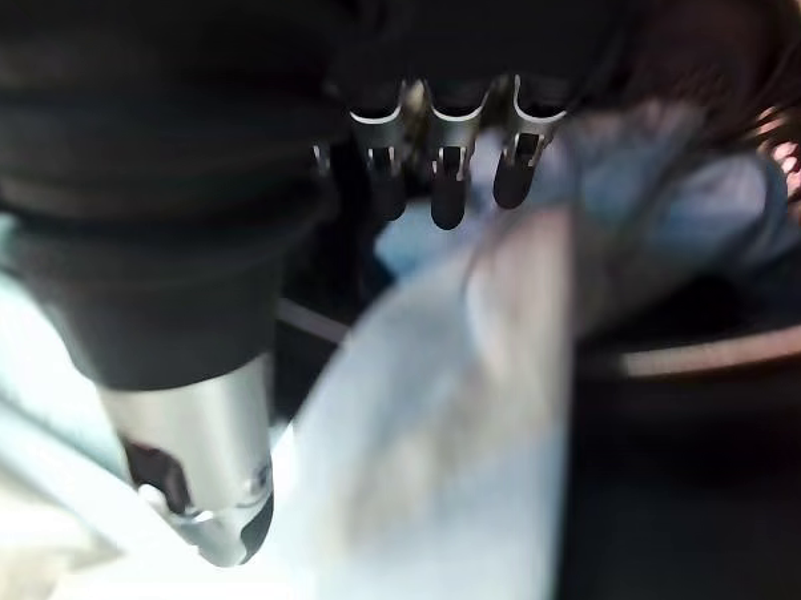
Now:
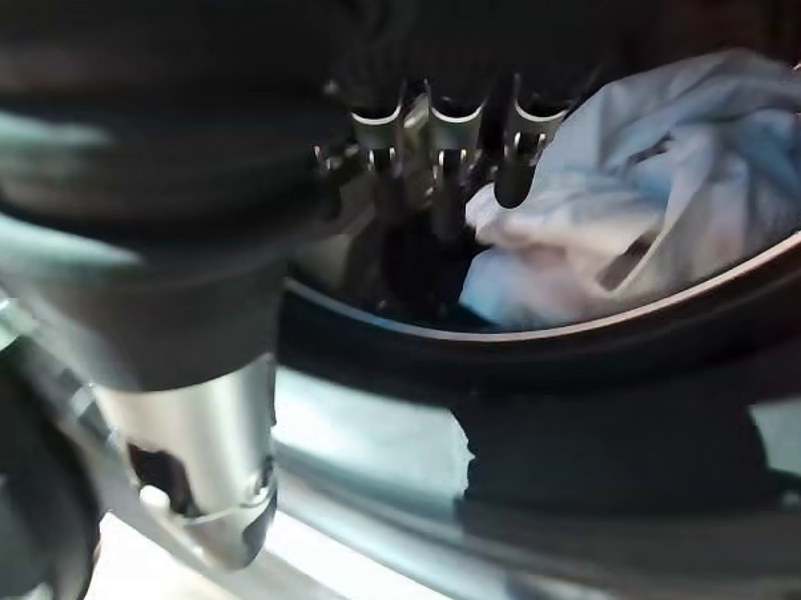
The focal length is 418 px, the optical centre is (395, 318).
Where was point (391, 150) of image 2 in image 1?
on the gripper
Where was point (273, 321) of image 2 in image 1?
on the gripper
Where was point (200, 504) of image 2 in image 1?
on the gripper
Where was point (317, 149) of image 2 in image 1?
on the gripper
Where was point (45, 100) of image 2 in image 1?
on the gripper
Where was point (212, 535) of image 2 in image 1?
on the gripper
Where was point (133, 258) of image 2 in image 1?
on the gripper
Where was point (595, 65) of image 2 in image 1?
on the gripper
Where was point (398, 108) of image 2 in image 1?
on the gripper
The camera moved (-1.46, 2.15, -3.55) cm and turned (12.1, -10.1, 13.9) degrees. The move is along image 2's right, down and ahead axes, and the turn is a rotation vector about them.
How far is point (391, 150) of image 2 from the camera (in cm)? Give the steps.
Same point in image 1: it moves with the camera, so can't triangulate
Depth ~ 13.8 cm
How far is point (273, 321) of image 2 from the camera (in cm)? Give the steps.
Same point in image 1: it moves with the camera, so can't triangulate
Depth ~ 7.0 cm
